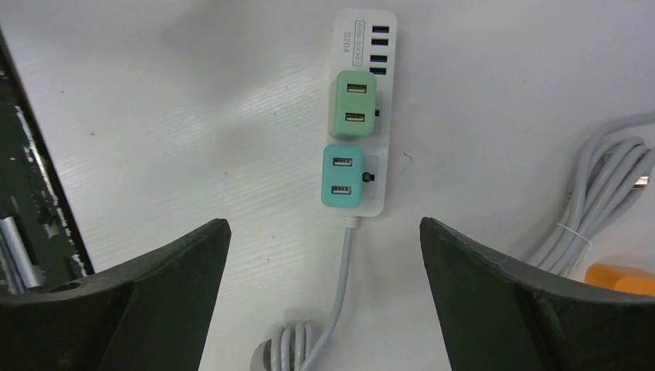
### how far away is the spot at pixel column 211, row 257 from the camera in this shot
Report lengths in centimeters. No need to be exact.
Roughly 13 cm from the viewpoint.

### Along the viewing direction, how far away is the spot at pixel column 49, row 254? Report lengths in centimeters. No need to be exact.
Roughly 31 cm from the viewpoint.

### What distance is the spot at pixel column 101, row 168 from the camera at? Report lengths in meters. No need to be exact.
0.30 m from the camera.

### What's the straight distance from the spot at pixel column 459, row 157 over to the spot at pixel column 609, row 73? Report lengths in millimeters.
Just about 136 mm.

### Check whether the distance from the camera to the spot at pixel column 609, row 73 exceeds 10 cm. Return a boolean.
true

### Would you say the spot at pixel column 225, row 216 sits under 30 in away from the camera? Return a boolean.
true

